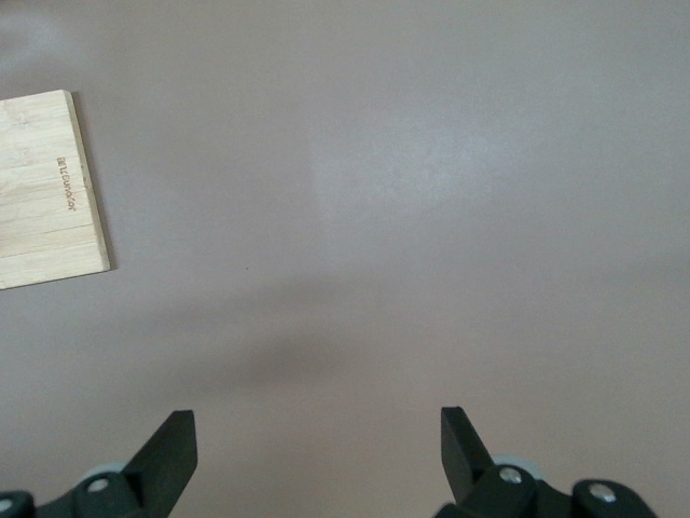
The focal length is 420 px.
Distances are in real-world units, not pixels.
Operator: How far would I have to move to get from the spot at 192,201 to the spot at 353,428 in a straight line?
Robot: roughly 14.9 inches
Operator: How far away does the spot at 609,310 sit from the point where this was shot?
Robot: roughly 21.8 inches
Operator: What's the z-distance of the spot at 183,86 from the camera?
Robot: roughly 21.1 inches
Operator: Let me know the depth of the spot at 192,201.
Robot: roughly 21.7 inches
